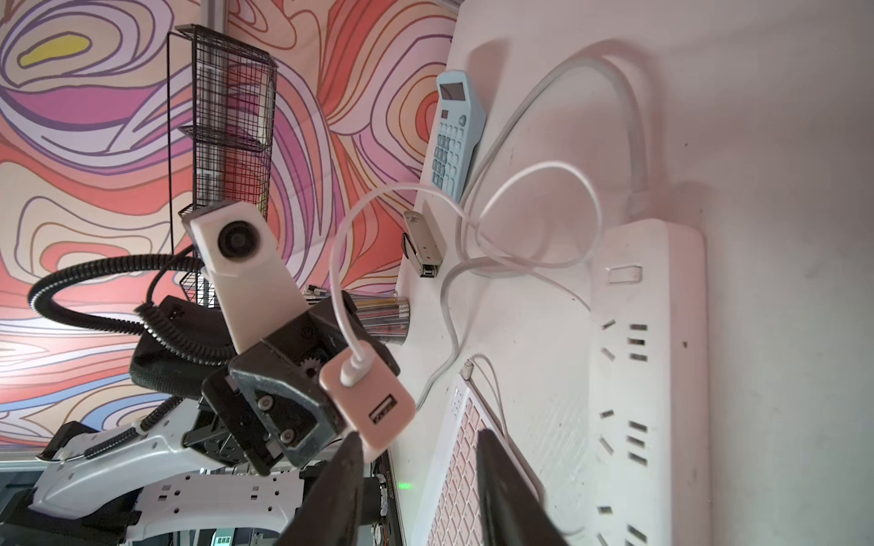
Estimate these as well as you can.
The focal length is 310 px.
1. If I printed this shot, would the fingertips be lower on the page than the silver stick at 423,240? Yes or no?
yes
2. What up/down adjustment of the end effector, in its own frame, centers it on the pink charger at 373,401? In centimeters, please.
down by 2.1 cm
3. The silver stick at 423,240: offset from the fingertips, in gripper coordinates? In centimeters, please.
left by 0.2 cm; down by 8.4 cm; forward by 38.5 cm
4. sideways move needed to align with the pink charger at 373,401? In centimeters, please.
left by 2.3 cm
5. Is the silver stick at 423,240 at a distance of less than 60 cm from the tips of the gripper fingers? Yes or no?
yes
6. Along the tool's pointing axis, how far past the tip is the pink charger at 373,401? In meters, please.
0.035 m
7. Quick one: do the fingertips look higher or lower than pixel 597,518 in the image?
higher
